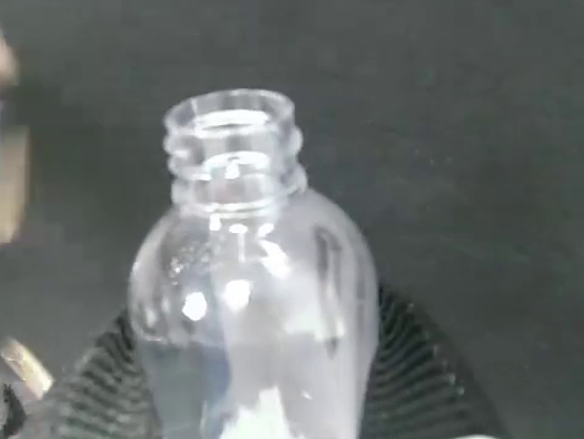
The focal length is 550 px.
What distance is the point at (528,416) from the camera at? No need to be exact. Write numbers in words.
One hundred seventy millimetres.

What distance is the point at (136,207) from the camera at? No need to be exact. Write numbers in words.
One hundred seventy-nine millimetres.

What distance is the point at (6,20) from the camera at? No need to be exact. Write numbers in words.
One hundred sixty-five millimetres.

What distance is the point at (449,196) from the camera at? No need to be exact. Write numbers in words.
One hundred fifty millimetres.

